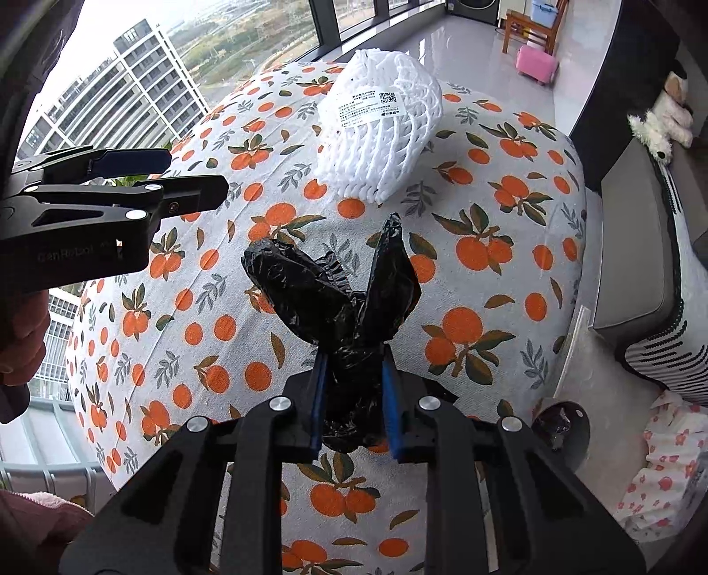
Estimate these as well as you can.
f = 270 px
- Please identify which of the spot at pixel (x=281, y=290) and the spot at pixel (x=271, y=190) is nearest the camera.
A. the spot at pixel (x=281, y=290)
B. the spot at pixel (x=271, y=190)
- A
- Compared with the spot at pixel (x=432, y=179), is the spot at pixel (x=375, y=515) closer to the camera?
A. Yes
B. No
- A
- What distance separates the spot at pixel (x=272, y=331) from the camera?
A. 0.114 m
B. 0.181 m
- B
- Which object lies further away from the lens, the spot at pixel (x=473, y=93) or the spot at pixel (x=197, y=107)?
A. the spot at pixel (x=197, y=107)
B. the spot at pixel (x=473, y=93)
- A
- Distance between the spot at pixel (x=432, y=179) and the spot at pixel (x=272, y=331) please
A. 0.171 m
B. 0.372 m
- A
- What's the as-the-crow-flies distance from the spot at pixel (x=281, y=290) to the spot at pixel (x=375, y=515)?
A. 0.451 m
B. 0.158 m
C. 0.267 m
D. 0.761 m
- B
